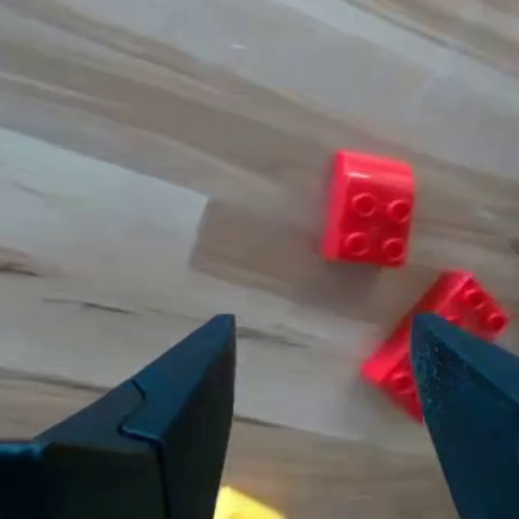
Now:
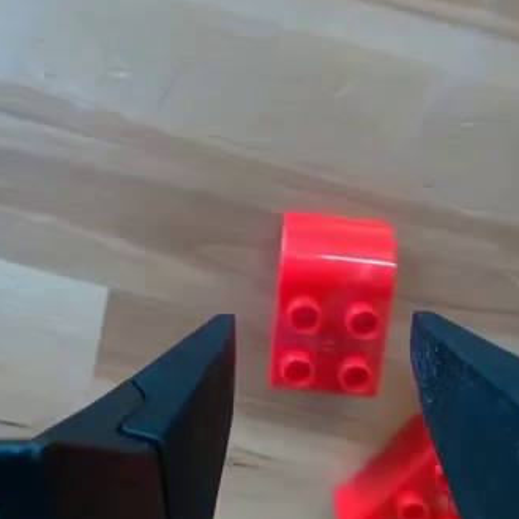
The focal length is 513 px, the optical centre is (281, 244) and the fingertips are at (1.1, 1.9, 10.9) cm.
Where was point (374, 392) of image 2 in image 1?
[405, 262]
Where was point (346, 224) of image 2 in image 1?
[380, 159]
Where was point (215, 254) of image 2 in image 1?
[288, 175]
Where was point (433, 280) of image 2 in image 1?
[428, 204]
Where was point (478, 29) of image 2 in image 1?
[453, 48]
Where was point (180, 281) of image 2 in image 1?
[263, 193]
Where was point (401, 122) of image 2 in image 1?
[410, 99]
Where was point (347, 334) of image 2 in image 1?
[389, 219]
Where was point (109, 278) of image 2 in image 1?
[210, 189]
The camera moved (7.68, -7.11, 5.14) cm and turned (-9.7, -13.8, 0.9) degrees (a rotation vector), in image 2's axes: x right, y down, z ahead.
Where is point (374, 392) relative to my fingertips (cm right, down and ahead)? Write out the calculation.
Same point in image 1: (405, 262)
Lens distortion: small
Without the rotation = (405, 262) rotated by (9.7, 13.8, -0.9) degrees = (549, 169)
Shift in y = 169 - 392 = -223 px
Pixels from centre = 169 - 244 = -75 px
Depth = (focal length × move down - pixels from centre × move ahead) / shift = (513 × (-7.11) - (-75) × 5.14) / (-223) = (-3647.43 - (-385.5)) / (-223) = -3261.93 / (-223) = 14.6 cm
Right of the camera = (x - centre x) × depth / focal length = (374 - 281) × 14.6 / 513 = 2.6 cm
Down from the camera = (y - centre y) × depth / focal length = (392 - 244) × 14.6 / 513 = 4.2 cm
From the fingertips = (right, down, depth) - fingertips = (2.6, 4.2, 14.6) - (1.1, 1.9, 10.9) = (1.5, 2.3, 3.7) cm
Would closing now pinch that exact spot? no
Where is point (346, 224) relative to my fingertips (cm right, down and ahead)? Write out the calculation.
Same point in image 1: (380, 159)
Lens distortion: small
Without the rotation = (380, 159) rotated by (9.7, 13.8, -0.9) degrees = (523, 52)
Shift in x = 523 - 346 = 177 px
Pixels from centre = 523 - 281 = 242 px
Depth = (focal length × move right - pixels from centre × move ahead) / shift = (513 × 7.68 - 242 × 5.14) / 177 = (3939.84 - 1243.88) / 177 = 2695.96 / 177 = 15.2 cm
Right of the camera = (x - centre x) × depth / focal length = (346 - 281) × 15.2 / 513 = 1.9 cm
Down from the camera = (y - centre y) × depth / focal length = (224 - 244) × 15.2 / 513 = -0.6 cm
From the fingertips = (right, down, depth) - fingertips = (1.9, -0.6, 15.2) - (1.1, 1.9, 10.9) = (0.8, -2.5, 4.3) cm
Would closing now pinch that exact spot? no
